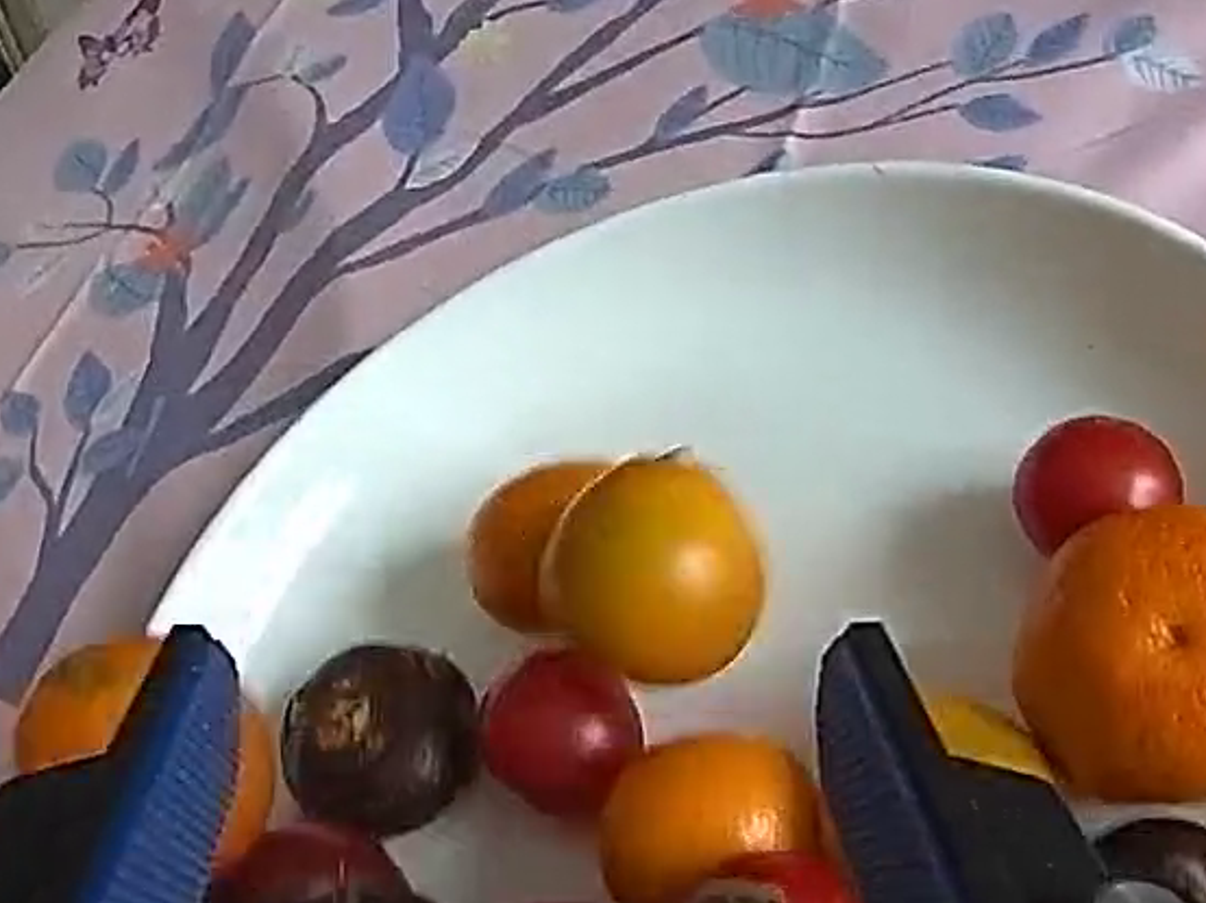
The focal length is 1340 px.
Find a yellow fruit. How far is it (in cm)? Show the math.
Position in the image: (651, 577)
Edges: (567, 509), (754, 628)
Span in pixels = √((754 − 567)² + (628 − 509)²) = 222 px
Real span ≈ 3.6 cm
Distance from the camera = focal length × real span / span in pixels = 1340 × 3.6 / 222 = 21.7 cm
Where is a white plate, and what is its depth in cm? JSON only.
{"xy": [856, 340], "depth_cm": 27.8}
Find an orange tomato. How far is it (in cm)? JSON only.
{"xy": [699, 803], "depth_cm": 19.7}
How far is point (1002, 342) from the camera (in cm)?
26.0
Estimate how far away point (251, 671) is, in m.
0.285
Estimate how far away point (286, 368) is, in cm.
38.4
